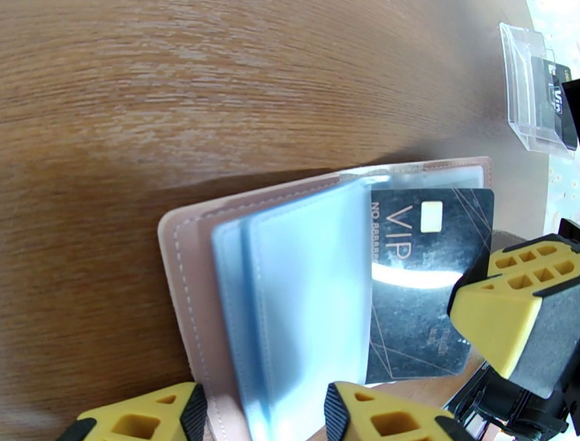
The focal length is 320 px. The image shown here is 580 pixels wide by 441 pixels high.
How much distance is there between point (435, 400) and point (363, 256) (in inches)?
7.66

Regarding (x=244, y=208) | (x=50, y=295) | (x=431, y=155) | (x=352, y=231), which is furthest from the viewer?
(x=431, y=155)

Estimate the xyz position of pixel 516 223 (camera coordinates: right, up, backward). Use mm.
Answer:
(220, 0, -250)

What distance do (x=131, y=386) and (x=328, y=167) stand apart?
0.089 meters

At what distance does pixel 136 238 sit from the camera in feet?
0.229

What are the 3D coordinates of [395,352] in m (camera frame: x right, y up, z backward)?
(0.044, -0.053, -0.118)

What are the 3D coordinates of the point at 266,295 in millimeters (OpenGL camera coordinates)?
(-6, -20, -85)

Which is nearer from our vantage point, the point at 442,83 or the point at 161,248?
the point at 161,248

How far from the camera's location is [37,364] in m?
0.056

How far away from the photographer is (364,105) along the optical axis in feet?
0.346

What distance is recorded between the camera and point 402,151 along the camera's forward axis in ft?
0.398

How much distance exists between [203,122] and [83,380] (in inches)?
2.98

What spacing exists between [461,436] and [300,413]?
68 millimetres

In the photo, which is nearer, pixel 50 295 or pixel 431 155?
pixel 50 295

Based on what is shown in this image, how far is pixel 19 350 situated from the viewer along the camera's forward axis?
53mm

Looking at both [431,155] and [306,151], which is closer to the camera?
[306,151]

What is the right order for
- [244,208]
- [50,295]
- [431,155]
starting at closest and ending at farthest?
1. [50,295]
2. [244,208]
3. [431,155]

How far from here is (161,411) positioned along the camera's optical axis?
2.56 inches

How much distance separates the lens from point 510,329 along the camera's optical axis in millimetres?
87

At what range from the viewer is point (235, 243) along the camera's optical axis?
0.259 ft

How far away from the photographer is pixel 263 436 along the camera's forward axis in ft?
0.313

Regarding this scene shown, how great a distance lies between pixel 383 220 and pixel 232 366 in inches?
2.65
